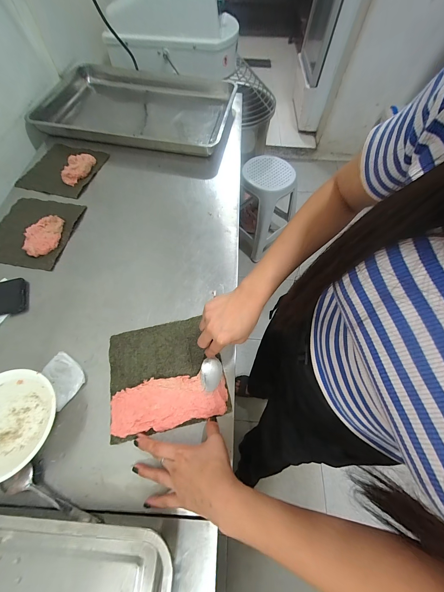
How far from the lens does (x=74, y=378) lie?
1.327ft

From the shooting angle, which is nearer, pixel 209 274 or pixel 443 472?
pixel 443 472

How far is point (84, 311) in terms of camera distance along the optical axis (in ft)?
1.531

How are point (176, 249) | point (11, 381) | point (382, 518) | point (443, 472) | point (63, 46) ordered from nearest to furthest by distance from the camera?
point (443, 472) < point (382, 518) < point (11, 381) < point (176, 249) < point (63, 46)

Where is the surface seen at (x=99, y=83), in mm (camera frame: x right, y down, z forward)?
(-453, -785, 868)

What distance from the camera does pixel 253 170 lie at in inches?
46.25

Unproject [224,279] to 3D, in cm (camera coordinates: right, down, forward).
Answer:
(0.5, -3.6, 50.8)

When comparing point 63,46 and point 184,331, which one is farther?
point 63,46

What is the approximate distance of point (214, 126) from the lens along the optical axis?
0.795m

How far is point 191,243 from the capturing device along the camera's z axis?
55.1cm

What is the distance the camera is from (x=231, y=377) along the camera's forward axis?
0.419m

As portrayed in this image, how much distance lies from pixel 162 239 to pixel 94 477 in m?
0.455

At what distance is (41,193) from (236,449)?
1.153m

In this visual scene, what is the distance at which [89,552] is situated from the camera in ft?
1.018

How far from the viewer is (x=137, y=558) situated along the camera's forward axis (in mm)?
309

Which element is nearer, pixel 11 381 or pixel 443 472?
pixel 443 472

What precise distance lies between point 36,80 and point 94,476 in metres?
1.094

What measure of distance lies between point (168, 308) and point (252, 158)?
1.055 metres

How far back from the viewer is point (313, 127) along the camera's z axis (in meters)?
1.853

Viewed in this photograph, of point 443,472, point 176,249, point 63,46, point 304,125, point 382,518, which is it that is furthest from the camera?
point 304,125

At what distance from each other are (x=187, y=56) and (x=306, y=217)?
41.73 inches

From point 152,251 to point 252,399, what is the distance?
873 mm

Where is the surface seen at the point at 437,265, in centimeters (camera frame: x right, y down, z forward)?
(12.2, -1.7, 13.2)
